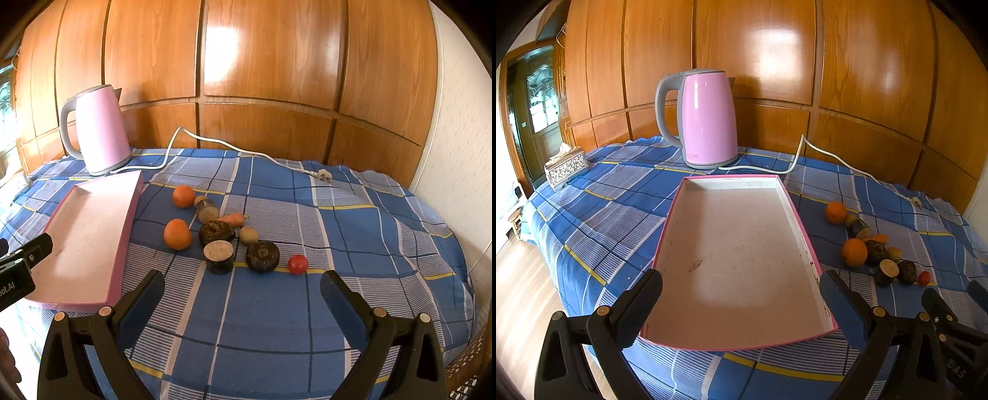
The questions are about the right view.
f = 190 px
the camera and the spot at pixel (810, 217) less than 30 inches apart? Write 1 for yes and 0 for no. 1
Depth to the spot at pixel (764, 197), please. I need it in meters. about 0.340 meters
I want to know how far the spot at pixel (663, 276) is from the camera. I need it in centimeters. about 21.1 centimeters
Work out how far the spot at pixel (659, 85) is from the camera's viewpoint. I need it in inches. about 12.3 inches
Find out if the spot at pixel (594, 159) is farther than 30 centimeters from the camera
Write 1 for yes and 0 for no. 1
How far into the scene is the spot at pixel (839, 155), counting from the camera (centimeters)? about 48.4 centimeters
